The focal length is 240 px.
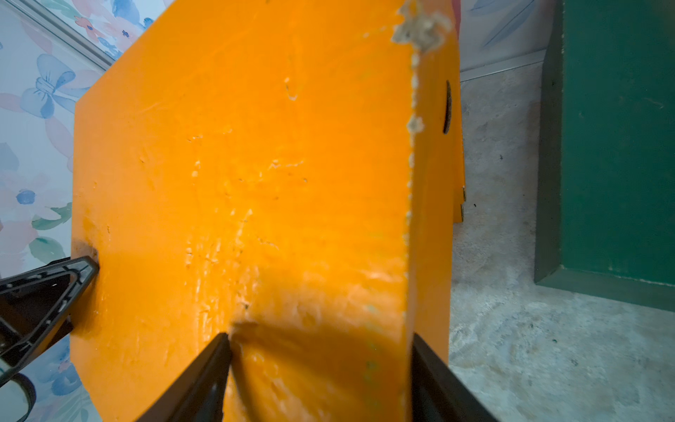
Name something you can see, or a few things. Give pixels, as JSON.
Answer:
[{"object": "dark green shoebox", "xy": [620, 146]}]

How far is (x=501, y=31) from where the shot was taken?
0.390 m

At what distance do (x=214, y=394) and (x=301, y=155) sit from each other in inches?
3.17

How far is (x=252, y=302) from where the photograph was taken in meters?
0.095

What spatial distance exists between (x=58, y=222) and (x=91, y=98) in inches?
21.90

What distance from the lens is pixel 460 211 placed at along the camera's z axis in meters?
0.346

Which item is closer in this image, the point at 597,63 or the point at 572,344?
the point at 597,63

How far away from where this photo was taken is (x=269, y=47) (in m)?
0.085

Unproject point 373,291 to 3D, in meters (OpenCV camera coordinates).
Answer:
(0.015, 0.022, 0.068)

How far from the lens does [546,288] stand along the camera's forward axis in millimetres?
287

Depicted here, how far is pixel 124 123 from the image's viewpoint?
0.557 ft

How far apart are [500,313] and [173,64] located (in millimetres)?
404

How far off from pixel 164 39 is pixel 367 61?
0.138 m

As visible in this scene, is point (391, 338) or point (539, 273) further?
point (539, 273)

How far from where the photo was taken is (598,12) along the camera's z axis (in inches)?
9.85

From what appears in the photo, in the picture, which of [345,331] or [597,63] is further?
[597,63]

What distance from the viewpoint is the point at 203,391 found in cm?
7.2

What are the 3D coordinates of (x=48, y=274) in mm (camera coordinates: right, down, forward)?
(-220, 47, 189)
